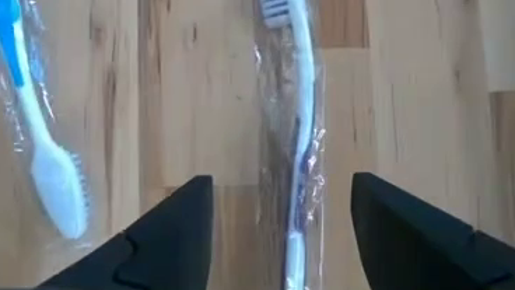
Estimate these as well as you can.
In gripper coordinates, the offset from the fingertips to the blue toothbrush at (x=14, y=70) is 9 cm left, 1 cm up and 5 cm forward.
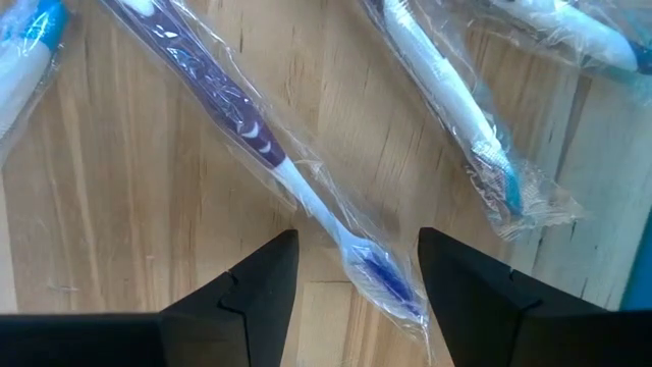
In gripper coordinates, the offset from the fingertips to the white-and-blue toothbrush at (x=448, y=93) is 2 cm right, 5 cm up and 0 cm forward.
